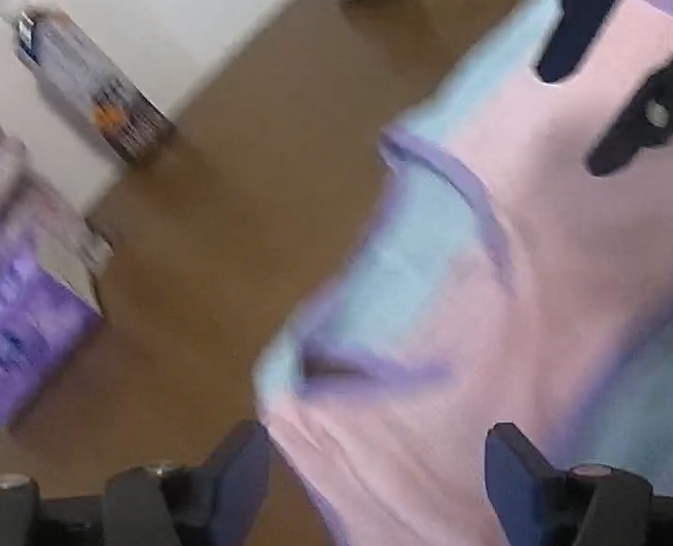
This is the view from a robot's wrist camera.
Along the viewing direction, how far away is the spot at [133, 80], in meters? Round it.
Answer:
0.71
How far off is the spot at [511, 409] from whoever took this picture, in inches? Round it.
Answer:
10
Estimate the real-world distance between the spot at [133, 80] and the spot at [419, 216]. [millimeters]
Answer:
476
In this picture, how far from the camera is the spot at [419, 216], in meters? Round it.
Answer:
0.35
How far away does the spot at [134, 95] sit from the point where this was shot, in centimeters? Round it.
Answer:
65
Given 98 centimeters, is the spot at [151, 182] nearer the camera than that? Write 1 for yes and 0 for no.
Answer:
1
